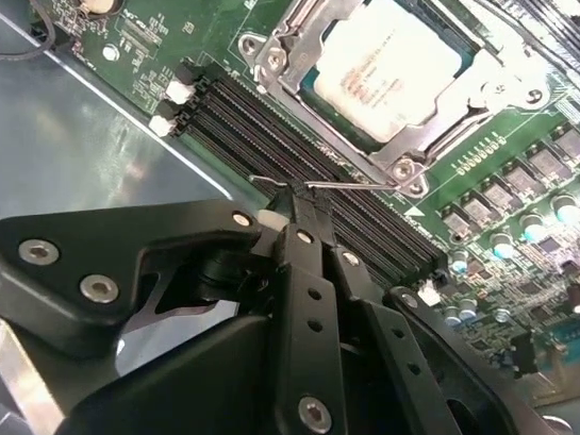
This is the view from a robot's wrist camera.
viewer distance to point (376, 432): 72mm.
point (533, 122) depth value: 161mm.
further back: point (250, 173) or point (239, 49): Point (250, 173).
